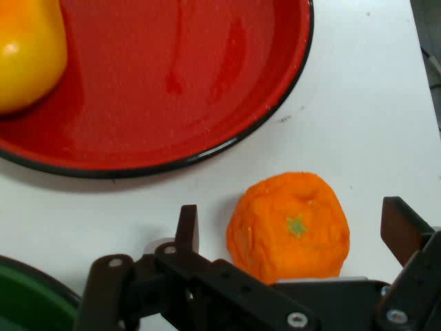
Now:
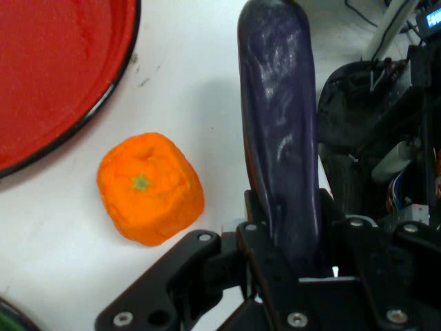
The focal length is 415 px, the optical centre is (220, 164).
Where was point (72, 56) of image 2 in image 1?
[218, 73]
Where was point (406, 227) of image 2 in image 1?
out of view
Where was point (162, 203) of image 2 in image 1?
[317, 257]
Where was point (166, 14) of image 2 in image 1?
[320, 58]
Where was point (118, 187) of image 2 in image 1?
[270, 225]
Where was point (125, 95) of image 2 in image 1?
[262, 127]
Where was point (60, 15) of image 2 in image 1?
[214, 31]
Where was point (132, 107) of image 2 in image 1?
[267, 142]
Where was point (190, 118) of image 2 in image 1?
[328, 169]
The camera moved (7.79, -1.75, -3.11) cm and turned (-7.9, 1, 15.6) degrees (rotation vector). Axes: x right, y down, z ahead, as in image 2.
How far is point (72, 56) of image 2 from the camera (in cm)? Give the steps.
Match in image 1: (218, 73)
Lens distortion: small
Corrected for the turn = (218, 73) rotated by (7.9, -1, -15.6) degrees = (177, 17)
Disparity in x = 177 − 72 = 105 px
Pixels from centre = 177 − 220 = -43 px
Depth = (focal length × move right − pixels from centre × move ahead) / disparity = (415 × 7.79 − (-43) × (-3.11)) / 105 = (3232.85 − 133.73) / 105 = 3099.12 / 105 = 29.5 cm
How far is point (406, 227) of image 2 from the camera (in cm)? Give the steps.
Match in image 1: out of view, so can't triangulate
Estimated depth ≈ 14.7 cm
